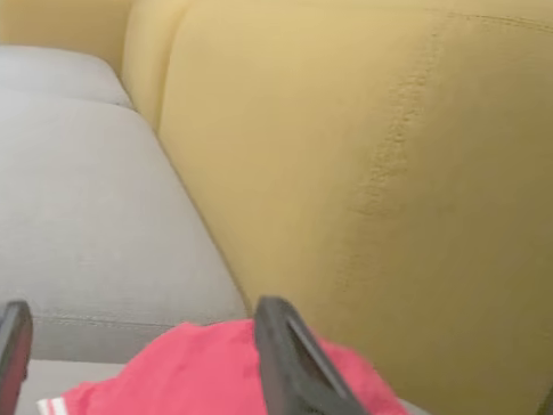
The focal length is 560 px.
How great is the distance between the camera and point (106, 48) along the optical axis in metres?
2.54

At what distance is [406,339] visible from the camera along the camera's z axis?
571 mm

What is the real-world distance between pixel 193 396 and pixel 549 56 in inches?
15.85

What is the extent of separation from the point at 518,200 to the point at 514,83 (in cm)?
9.8

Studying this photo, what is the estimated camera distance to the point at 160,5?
1.79 metres

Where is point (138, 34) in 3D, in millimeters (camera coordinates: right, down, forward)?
(-504, -637, 2083)

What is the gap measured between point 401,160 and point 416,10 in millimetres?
133

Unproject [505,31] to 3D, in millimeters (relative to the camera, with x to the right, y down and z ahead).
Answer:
(174, -136, 511)

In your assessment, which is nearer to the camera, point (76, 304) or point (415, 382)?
point (76, 304)

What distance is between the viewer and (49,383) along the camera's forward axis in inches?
14.06

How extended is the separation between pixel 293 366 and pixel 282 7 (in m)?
0.81

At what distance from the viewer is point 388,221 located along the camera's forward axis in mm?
532

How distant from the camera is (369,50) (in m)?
0.56

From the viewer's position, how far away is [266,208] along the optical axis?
69.0cm

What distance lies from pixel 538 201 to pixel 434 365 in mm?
178

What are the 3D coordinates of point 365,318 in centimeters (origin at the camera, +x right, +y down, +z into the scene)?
(8.2, 10.6, 55.9)

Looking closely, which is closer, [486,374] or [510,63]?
[510,63]

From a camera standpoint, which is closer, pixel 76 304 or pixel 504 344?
pixel 76 304

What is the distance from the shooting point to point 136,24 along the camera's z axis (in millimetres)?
2212

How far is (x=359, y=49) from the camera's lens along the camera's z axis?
0.58 metres

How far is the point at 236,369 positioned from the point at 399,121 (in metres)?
0.30
